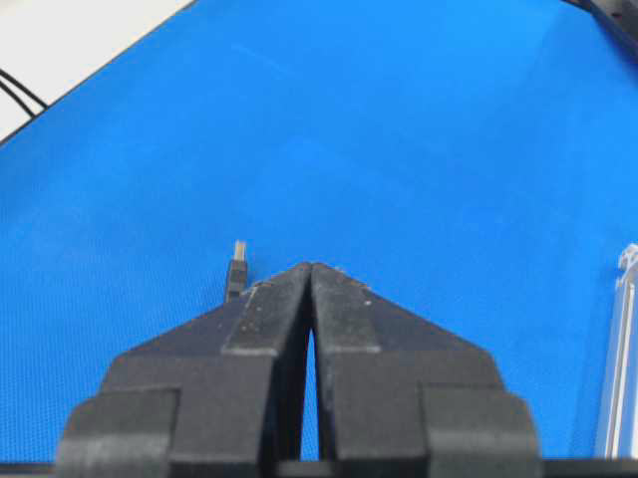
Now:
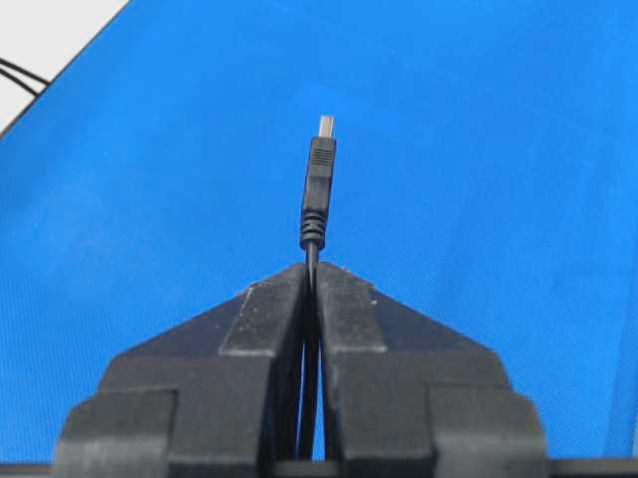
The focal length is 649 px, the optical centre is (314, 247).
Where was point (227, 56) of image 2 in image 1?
[222, 103]
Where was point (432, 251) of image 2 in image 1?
[401, 299]
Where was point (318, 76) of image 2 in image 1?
[305, 131]
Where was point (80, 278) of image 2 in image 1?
[58, 288]
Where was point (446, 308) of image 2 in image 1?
hidden
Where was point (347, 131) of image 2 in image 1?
[329, 182]
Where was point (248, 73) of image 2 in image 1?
[240, 120]
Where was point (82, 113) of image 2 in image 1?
[77, 136]
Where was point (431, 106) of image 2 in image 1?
[408, 170]
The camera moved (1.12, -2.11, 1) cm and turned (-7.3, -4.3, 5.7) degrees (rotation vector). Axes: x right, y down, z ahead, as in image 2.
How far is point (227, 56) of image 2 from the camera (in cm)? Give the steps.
Same point in image 1: (222, 103)
Lens distortion: small
Corrected for the turn = (222, 103) rotated by (7.3, 4.3, -5.7) degrees = (250, 23)
Parallax in y = 23 - 56 = -33 px
Pixels from centre = 23 - 247 = -224 px
Depth = (focal length * move down - pixels from centre * move ahead) / parallax = (649 * (-2.11) - (-224) * 1) / (-33) = (-1369.39 - (-224)) / (-33) = -1145.39 / (-33) = 34.7 cm
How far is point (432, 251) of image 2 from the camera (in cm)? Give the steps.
Same point in image 1: (401, 299)
Lens distortion: small
Corrected for the turn = (401, 299) rotated by (7.3, 4.3, -5.7) degrees = (452, 205)
Parallax in y = 205 - 251 = -46 px
Pixels from centre = 205 - 247 = -42 px
Depth = (focal length * move down - pixels from centre * move ahead) / parallax = (649 * (-2.11) - (-42) * 1) / (-46) = (-1369.39 - (-42)) / (-46) = -1327.39 / (-46) = 28.9 cm
